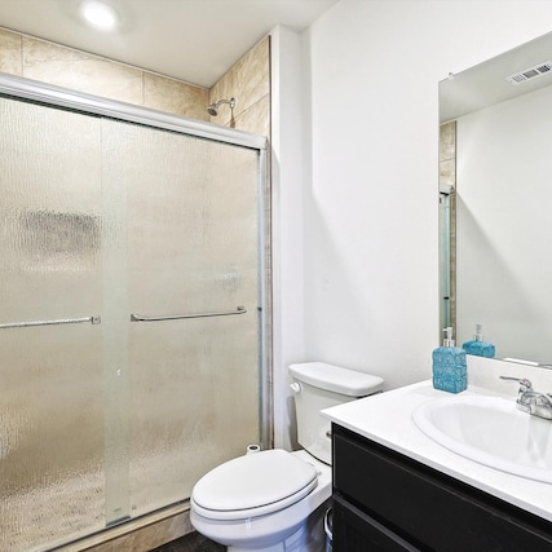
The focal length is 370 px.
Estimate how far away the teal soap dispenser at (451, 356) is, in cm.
118.7
